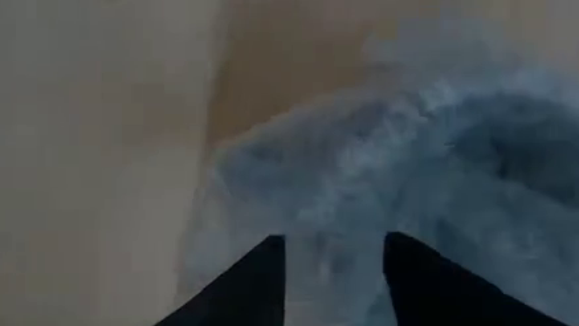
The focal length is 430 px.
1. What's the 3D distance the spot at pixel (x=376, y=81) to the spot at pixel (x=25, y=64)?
5.9 inches
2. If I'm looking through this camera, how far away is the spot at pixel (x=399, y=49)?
7.8 inches
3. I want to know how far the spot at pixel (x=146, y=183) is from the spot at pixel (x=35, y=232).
2.2 inches
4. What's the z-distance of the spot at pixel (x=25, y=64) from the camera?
7.0 inches
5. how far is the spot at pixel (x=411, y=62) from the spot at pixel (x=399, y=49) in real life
0.3 inches
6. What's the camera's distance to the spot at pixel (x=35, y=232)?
7.7 inches
